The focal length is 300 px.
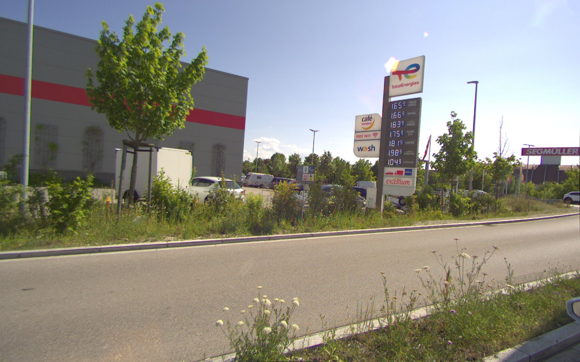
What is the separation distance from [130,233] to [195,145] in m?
17.1

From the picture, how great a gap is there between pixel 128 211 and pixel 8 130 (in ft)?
53.0

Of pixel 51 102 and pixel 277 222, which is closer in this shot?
pixel 277 222

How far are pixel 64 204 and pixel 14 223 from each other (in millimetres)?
831

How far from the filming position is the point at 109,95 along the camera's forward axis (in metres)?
7.86

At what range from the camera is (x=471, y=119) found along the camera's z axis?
17.7 metres

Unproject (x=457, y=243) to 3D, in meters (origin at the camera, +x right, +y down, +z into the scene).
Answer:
(3.92, 1.37, 7.04)

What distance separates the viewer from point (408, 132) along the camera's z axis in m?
11.8

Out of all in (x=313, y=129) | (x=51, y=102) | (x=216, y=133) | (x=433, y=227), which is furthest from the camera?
(x=313, y=129)

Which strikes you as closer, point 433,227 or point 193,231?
point 193,231

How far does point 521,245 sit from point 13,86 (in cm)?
2481

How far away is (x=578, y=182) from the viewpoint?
5434cm

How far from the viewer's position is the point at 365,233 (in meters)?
7.58

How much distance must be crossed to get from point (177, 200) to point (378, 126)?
866 centimetres

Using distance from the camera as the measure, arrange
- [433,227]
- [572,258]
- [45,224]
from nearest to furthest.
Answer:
[572,258] < [45,224] < [433,227]

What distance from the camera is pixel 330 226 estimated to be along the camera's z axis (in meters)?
8.11

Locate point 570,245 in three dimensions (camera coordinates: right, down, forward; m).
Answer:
(6.94, 1.49, 7.41)

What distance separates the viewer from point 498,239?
7688 mm

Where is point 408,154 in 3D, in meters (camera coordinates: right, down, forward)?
(4.61, -1.09, 11.78)

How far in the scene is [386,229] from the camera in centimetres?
847

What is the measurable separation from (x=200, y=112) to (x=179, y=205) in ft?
52.4

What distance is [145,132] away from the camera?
7.95 metres

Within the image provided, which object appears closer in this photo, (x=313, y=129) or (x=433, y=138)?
(x=433, y=138)
